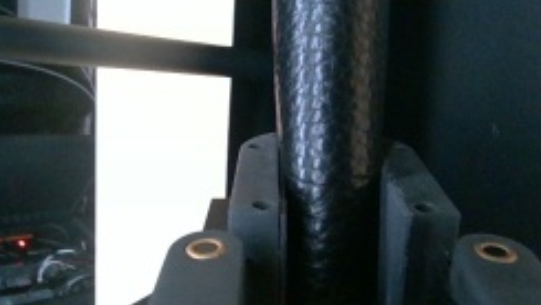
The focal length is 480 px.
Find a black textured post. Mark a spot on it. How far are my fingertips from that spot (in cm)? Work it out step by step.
Where the fingertips would meet: at (317, 180), depth ≈ 11.4 cm
Black textured post: at (327, 49), depth ≈ 8.5 cm
Ahead = object depth − fingertip depth = 8.5 − 11.4 = -2.9 cm
Right of the fingertips ≈ 0.0 cm
Down from the fingertips ≈ -2.5 cm
Total distance = √(ahead² + right² + down²) = √((-2.9)² + 0.0² + (-2.5)²) = 3.8 cm
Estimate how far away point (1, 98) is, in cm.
167.3
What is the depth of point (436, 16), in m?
0.163
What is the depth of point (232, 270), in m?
0.067
